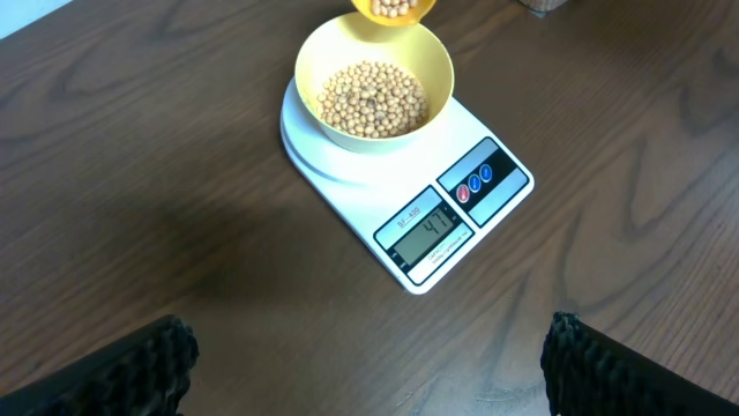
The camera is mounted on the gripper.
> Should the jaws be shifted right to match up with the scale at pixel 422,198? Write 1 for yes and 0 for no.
1
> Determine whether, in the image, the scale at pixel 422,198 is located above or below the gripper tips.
above
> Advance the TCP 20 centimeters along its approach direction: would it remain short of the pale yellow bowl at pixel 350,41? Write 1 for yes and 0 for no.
1
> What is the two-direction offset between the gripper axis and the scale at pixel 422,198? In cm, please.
4.1 centimeters to the right and 5.7 centimeters down
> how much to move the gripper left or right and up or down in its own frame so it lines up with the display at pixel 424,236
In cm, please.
4.2 centimeters to the right and 8.1 centimeters down
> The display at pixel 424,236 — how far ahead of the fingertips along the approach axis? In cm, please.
19.1 centimeters
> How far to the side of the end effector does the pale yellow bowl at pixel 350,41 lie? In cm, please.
1.8 centimeters to the left
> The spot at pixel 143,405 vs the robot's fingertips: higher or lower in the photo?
lower
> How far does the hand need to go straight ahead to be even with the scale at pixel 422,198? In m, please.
0.212 meters
